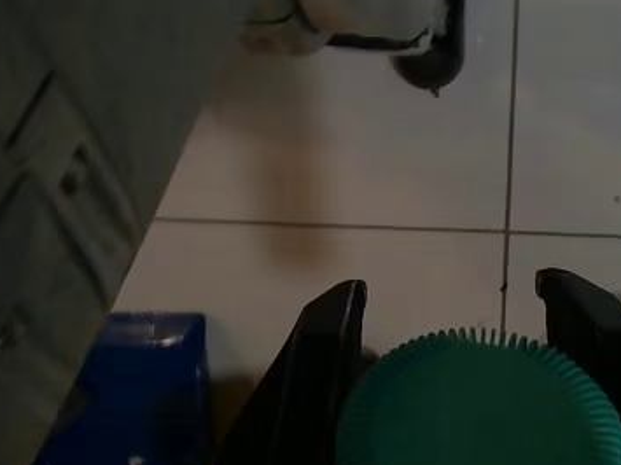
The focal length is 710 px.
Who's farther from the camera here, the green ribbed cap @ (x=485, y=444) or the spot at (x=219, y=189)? The spot at (x=219, y=189).
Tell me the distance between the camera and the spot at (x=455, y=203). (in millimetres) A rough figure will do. 602mm.
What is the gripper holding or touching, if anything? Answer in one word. Cap
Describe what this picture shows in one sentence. A dim view over pale tiles shows a green ribbed round object between two black gripper fingers, with a blue object at the lower left, a blurry grey surface along the left, and a whitish object with a dark rounded end at the top.
